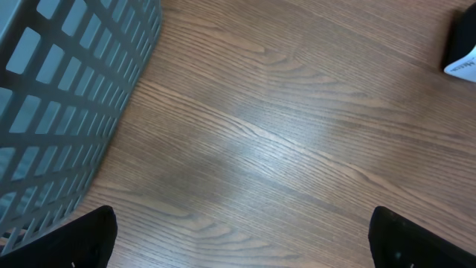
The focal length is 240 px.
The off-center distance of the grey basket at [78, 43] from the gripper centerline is 0.119 meters left.
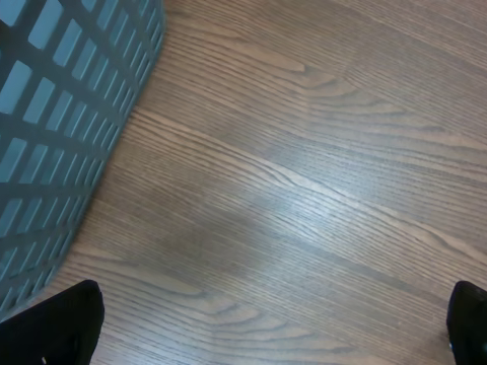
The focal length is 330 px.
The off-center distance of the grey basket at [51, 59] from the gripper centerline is 0.119 meters left.
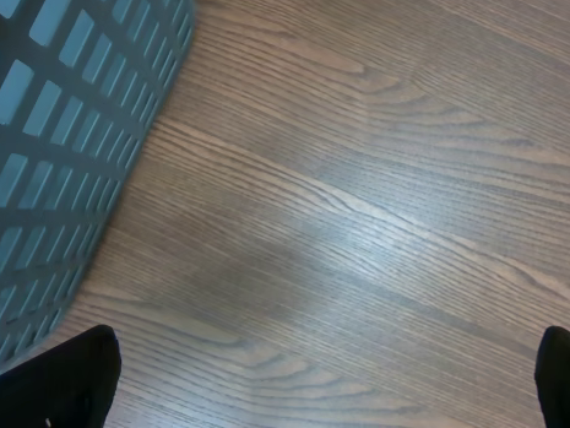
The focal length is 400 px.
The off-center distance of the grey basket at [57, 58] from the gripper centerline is 0.119 meters left.
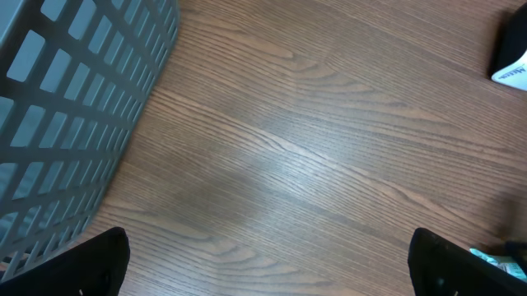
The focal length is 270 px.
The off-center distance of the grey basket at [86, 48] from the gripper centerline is 0.119 meters left.
